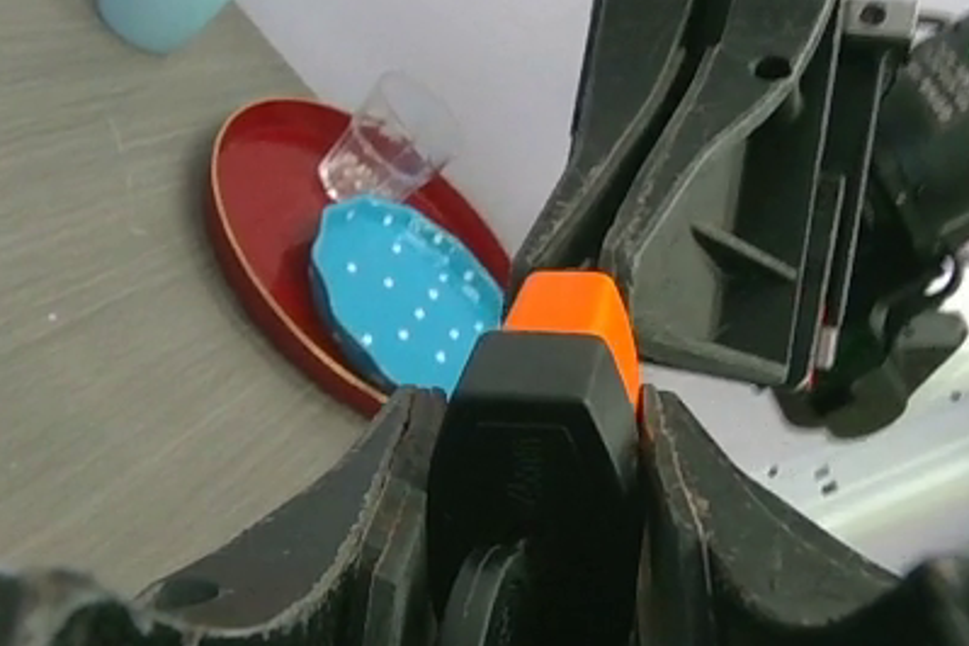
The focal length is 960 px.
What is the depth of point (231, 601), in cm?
7.0
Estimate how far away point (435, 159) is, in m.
0.726
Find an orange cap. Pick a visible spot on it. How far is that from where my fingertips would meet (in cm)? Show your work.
Where the fingertips would meet: pixel (537, 408), depth ≈ 14.9 cm
Orange cap: pixel (559, 299), depth ≈ 13.7 cm
Forward = object depth - fingertip depth = 13.7 - 14.9 = -1.2 cm
Right of the fingertips ≈ 0.4 cm
Down from the fingertips ≈ -1.7 cm
Straight-line distance = √(forward² + right² + down²) = √((-1.2)² + 0.4² + (-1.7)²) = 2.1 cm
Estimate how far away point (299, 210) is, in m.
0.697
